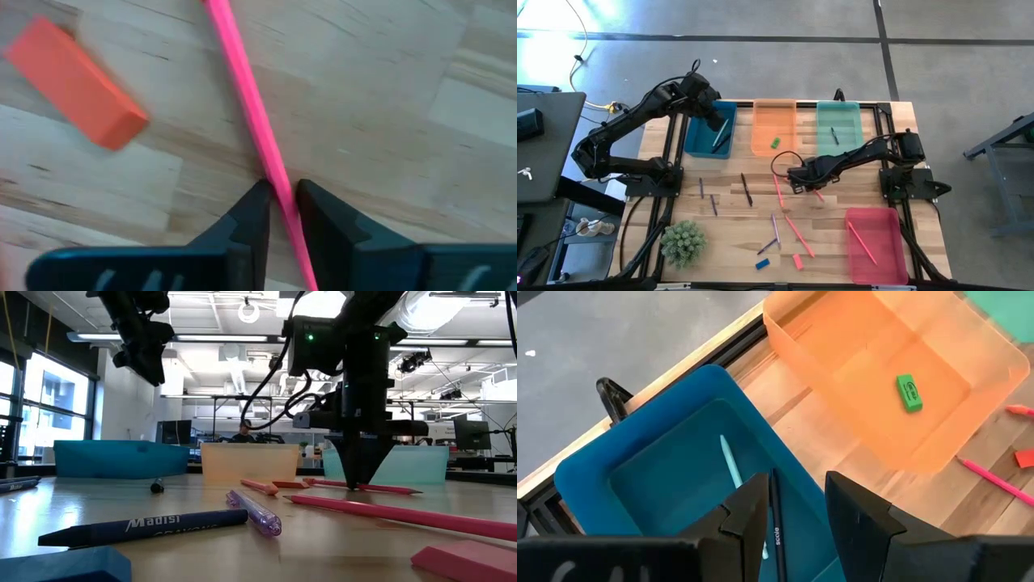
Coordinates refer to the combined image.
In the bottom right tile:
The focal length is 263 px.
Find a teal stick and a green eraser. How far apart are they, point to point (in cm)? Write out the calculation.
Teal stick: at (732, 465), depth ≈ 30.3 cm
Green eraser: at (908, 393), depth ≈ 33.3 cm
Offset in the image plane ≈ 23.7 cm
Depth offset = 33.3 − 30.3 = 3.0 cm
Total distance = √(offset in the image plane² + depth offset²) = √(23.7² + 3.0²) = 23.9 cm
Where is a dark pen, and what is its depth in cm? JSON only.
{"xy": [776, 526], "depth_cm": 29.3}
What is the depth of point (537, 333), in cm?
124.4
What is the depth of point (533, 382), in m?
1.19
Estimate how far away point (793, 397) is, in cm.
33.2
